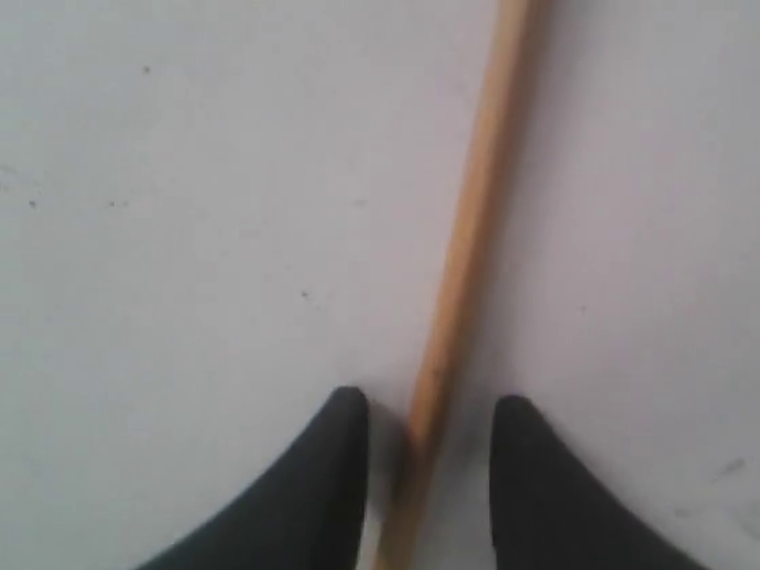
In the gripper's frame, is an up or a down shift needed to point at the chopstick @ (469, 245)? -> It's up.
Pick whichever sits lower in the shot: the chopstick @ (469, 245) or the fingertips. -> In the shot, the fingertips appear lower than the chopstick @ (469, 245).
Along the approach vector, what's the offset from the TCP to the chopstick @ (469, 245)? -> Close to 1 centimetre.
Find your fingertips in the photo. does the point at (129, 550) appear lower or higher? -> In the photo, the point at (129, 550) appears lower than the fingertips.
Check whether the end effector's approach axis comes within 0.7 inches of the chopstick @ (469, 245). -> No
